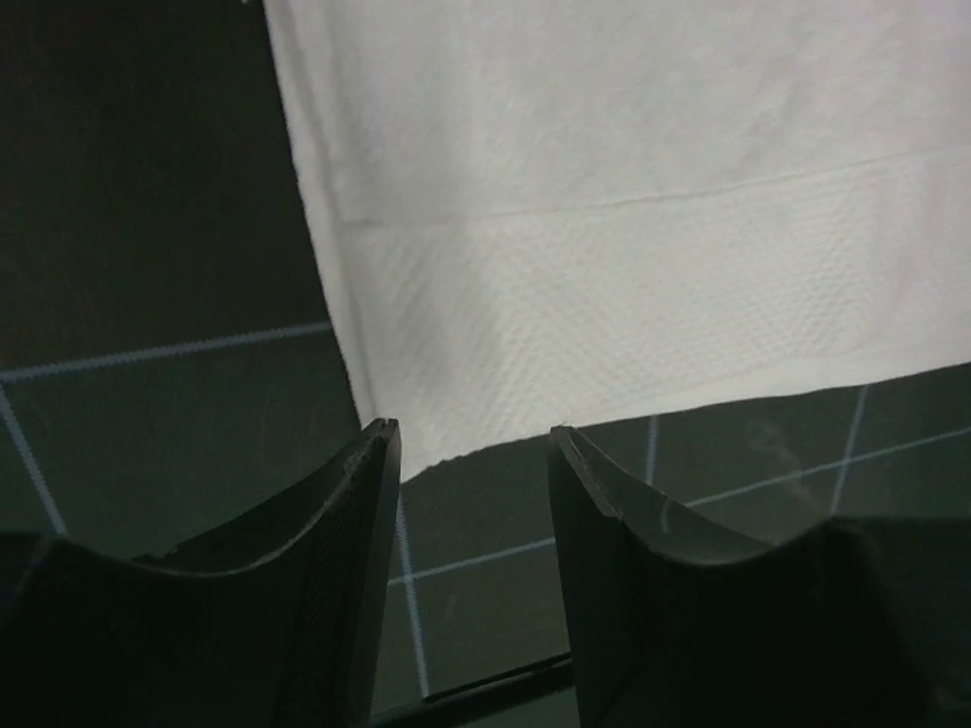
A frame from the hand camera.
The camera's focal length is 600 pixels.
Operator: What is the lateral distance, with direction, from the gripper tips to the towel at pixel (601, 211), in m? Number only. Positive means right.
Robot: 0.039
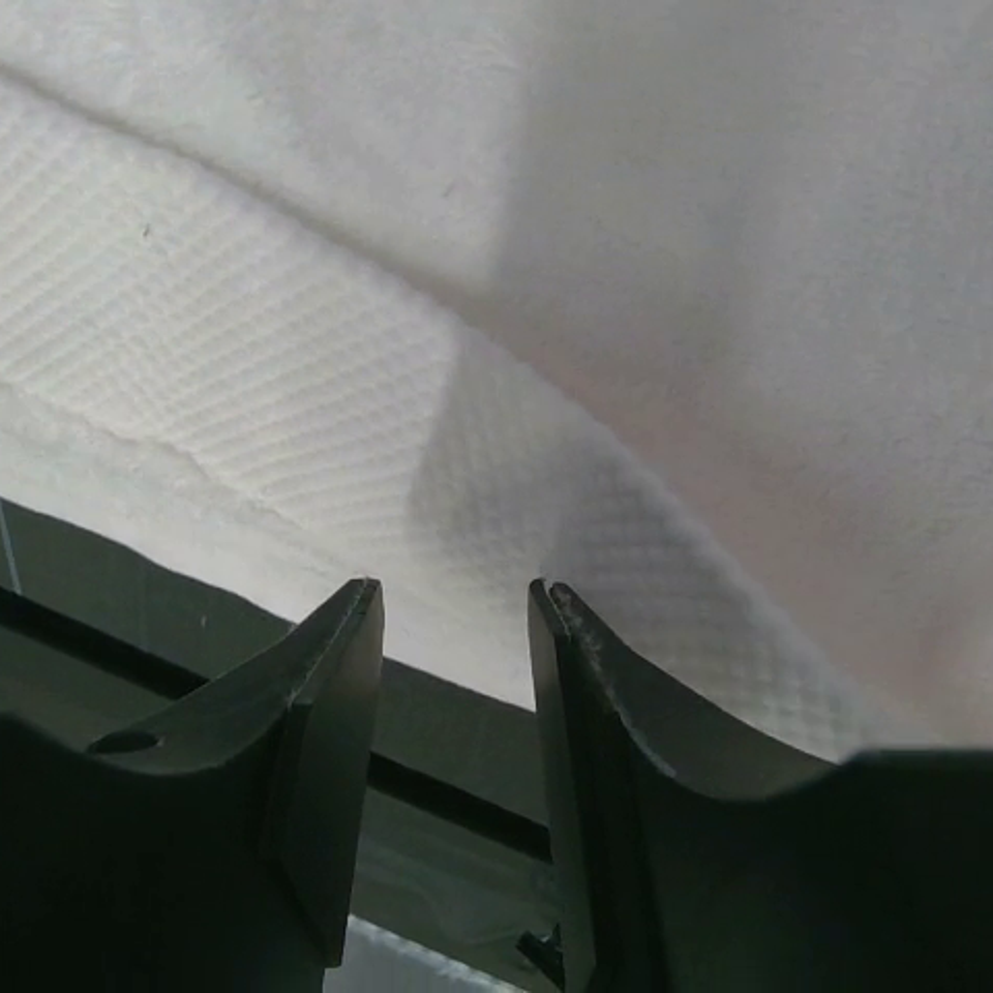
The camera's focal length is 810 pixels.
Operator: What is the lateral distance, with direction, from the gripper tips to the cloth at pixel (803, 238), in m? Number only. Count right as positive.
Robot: 0.055
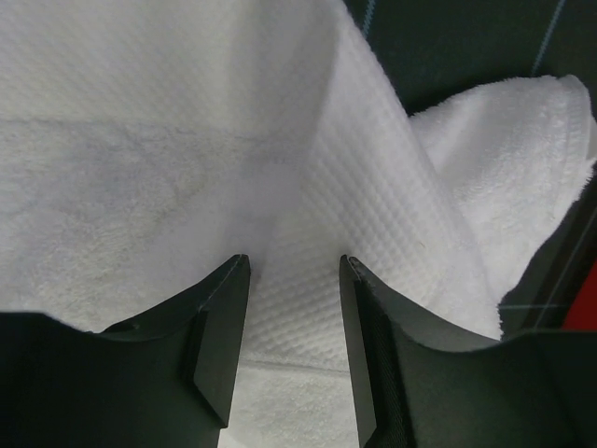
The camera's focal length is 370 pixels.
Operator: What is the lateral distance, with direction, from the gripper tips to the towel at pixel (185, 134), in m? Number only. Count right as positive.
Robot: -0.048
